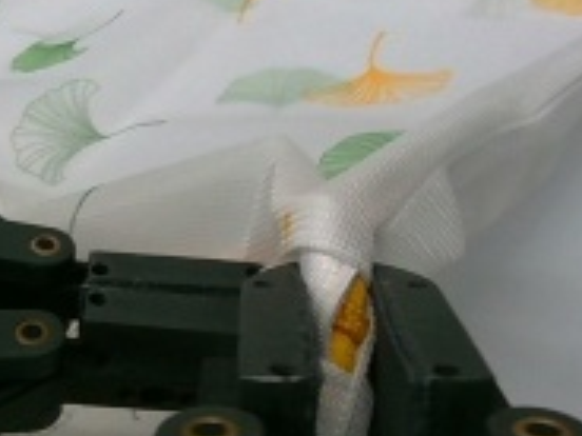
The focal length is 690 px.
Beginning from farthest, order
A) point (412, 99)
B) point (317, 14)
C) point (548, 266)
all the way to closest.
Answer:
1. point (317, 14)
2. point (412, 99)
3. point (548, 266)

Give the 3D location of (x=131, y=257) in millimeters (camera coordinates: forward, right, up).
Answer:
(105, -25, -6)

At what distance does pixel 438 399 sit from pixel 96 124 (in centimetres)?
23.8

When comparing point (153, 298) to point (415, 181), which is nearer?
point (153, 298)

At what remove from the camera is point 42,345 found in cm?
9.9

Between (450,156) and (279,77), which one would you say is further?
(279,77)

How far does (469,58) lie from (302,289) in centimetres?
20.2

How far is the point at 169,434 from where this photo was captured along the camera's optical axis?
6.7 centimetres

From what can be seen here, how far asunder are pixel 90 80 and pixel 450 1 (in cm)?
16.0

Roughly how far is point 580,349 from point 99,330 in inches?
4.74

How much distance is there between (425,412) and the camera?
0.237 ft

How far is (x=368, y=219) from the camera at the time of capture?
4.56 inches

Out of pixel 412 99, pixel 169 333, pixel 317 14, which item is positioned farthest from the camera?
pixel 317 14

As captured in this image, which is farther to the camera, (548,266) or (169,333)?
(548,266)

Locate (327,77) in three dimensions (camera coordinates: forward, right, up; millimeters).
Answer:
(278, 14, 55)

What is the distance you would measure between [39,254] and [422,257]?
0.072 meters

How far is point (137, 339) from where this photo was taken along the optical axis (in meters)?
0.094

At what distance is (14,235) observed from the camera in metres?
0.116

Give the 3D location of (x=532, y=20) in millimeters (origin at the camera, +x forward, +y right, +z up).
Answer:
(281, 95, 77)

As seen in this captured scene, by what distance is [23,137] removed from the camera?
285mm

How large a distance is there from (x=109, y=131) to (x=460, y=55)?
14.1cm

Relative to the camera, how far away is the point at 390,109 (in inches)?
10.06

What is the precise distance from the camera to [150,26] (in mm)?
337
